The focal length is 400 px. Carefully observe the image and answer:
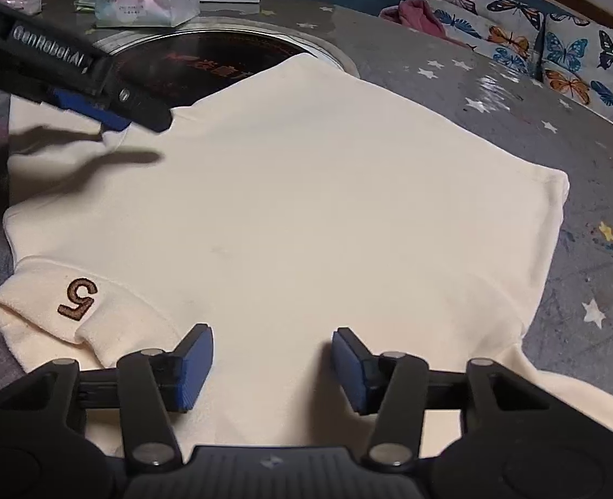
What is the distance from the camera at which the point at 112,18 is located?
0.41 metres

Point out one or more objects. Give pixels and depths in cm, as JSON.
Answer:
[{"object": "cream sweatshirt", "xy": [299, 199], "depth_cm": 23.5}, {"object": "grey star-print cloth", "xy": [598, 210], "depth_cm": 29.2}]

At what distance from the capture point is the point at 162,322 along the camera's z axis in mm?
165

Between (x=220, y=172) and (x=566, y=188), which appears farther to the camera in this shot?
(x=566, y=188)

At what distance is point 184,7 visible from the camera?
43.1 centimetres

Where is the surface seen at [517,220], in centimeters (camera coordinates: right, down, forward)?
(14.4, -1.8, 24.7)

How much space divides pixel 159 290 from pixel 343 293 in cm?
8.7

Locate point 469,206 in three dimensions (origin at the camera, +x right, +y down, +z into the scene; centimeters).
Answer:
(10.8, -2.7, 25.1)

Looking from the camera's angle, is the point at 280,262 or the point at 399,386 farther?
the point at 280,262

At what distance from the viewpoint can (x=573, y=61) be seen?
1.31m

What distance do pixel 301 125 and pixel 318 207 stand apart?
0.09m

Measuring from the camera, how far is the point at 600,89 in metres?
1.29

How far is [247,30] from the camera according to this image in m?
0.45

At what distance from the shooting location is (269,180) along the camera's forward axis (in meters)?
0.24

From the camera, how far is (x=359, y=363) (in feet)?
0.34

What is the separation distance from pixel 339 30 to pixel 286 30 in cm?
7.4

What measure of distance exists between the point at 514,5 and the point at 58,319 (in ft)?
6.23

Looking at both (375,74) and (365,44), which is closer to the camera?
(375,74)
